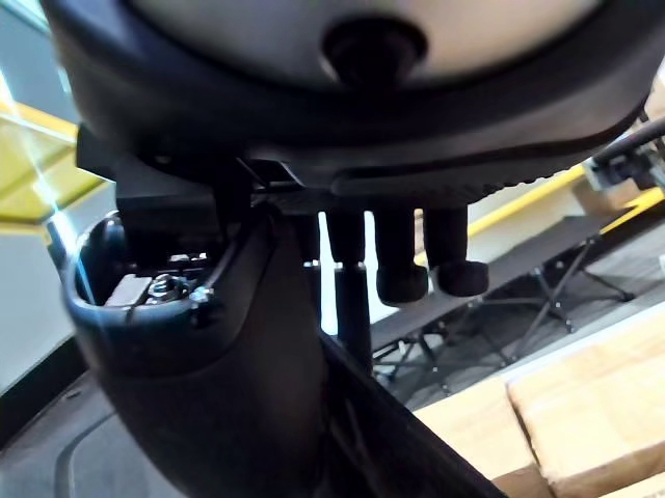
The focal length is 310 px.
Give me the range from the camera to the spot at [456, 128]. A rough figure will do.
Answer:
5 cm
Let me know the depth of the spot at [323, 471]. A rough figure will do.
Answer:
8 cm
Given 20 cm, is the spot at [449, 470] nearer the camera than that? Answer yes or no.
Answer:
yes
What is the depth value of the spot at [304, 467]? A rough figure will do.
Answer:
7 cm
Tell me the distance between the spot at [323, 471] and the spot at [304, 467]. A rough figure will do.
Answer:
1 cm
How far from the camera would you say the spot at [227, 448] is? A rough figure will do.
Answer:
6 cm
